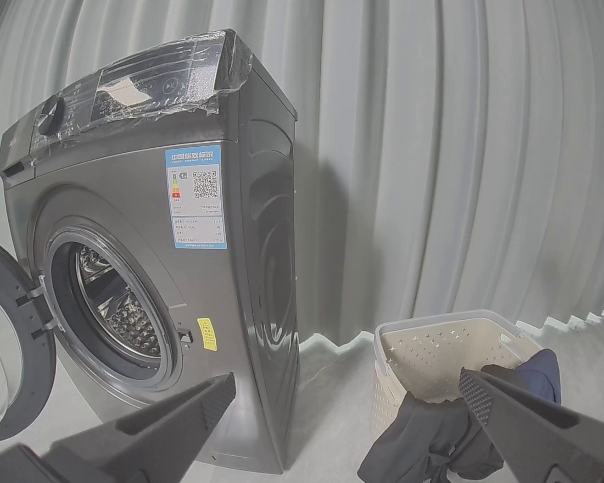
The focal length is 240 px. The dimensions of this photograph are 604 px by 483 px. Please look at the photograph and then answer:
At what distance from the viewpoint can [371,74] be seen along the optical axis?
2.111ft

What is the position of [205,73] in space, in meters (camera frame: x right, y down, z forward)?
(-0.101, -0.166, 0.207)

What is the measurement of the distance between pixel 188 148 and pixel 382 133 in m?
0.699

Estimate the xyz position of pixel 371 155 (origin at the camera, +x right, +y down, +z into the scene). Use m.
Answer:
(0.221, -0.287, 0.739)

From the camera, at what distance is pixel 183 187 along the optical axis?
250mm

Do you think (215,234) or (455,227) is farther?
(455,227)

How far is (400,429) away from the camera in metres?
0.290

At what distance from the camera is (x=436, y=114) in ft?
2.073

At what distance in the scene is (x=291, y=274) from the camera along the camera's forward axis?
24.32 inches

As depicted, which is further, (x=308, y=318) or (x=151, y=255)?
(x=308, y=318)

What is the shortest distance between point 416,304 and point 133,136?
101.4 cm

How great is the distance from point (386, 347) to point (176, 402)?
55.5 cm

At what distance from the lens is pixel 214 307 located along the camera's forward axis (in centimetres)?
29.0

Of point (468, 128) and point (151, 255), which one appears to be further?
point (468, 128)

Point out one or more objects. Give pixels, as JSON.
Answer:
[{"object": "drum", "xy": [117, 312]}]

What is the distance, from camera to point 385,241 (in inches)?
32.88

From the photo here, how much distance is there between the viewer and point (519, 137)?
0.595m

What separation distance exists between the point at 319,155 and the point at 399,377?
0.736 m
